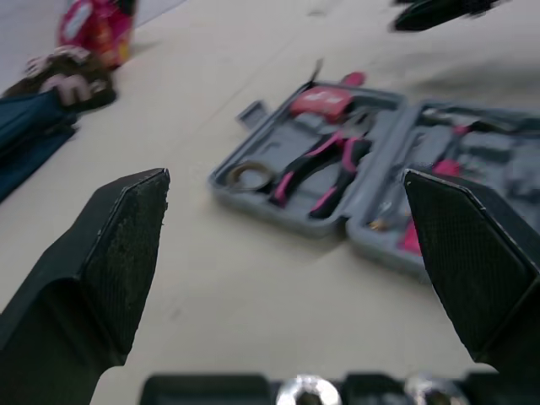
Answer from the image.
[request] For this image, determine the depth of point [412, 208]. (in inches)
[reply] Approximately 3.7 inches.
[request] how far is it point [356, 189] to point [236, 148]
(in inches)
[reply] Approximately 4.8 inches.
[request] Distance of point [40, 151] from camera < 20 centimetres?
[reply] No.
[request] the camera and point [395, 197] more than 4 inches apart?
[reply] Yes.
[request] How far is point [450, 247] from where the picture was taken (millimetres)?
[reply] Approximately 76 millimetres.
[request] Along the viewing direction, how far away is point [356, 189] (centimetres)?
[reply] Approximately 24.9 centimetres.
